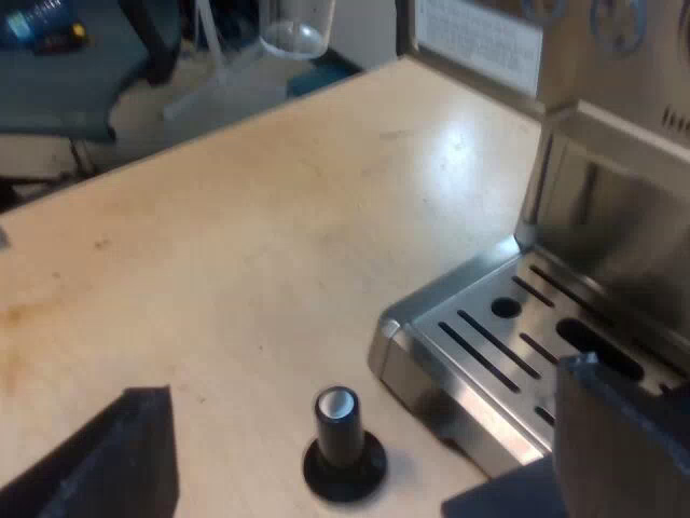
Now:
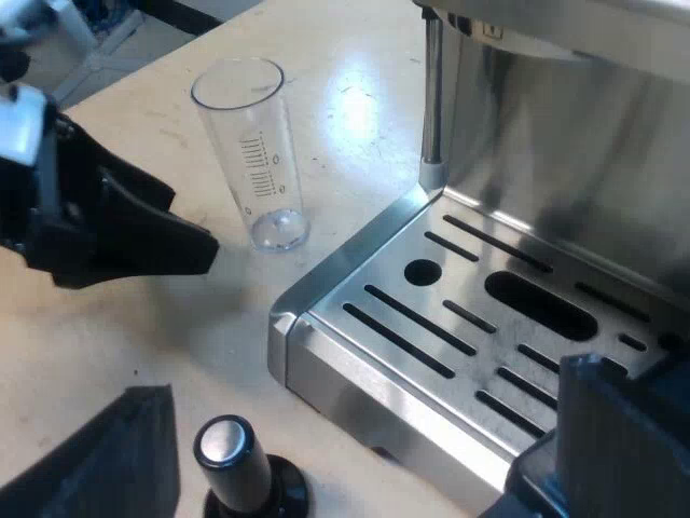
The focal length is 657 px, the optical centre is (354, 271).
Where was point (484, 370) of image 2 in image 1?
[545, 392]
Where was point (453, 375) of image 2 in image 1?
[519, 391]
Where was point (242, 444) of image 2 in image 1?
[350, 409]
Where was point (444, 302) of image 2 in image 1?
[521, 334]
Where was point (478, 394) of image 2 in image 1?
[537, 409]
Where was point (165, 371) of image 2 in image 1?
[283, 351]
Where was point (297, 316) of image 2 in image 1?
[400, 325]
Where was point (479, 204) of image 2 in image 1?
[563, 262]
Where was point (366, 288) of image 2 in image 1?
[458, 312]
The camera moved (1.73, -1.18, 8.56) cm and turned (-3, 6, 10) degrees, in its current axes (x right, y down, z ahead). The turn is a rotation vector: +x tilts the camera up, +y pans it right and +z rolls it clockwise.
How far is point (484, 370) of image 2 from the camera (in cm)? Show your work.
Same point in image 1: (545, 392)
Lens distortion: small
Without the rotation = (545, 392) rotated by (3, -6, -10) degrees = (486, 326)
Shift in y = 326 − 370 = -44 px
Pixels from centre = 326 − 271 = 55 px
Depth = (focal length × move down − pixels from centre × move ahead) / shift = (657 × (-1.18) − 55 × 8.56) / (-44) = (-775.26 − 470.8) / (-44) = -1246.06 / (-44) = 28.3 cm
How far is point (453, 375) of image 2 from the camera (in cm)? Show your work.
Same point in image 1: (519, 391)
Lens distortion: small
Without the rotation = (519, 391) rotated by (3, -6, -10) degrees = (462, 330)
Shift in y = 330 − 375 = -45 px
Pixels from centre = 330 − 271 = 59 px
Depth = (focal length × move down − pixels from centre × move ahead) / shift = (657 × (-1.18) − 59 × 8.56) / (-45) = (-775.26 − 505.04) / (-45) = -1280.3 / (-45) = 28.5 cm
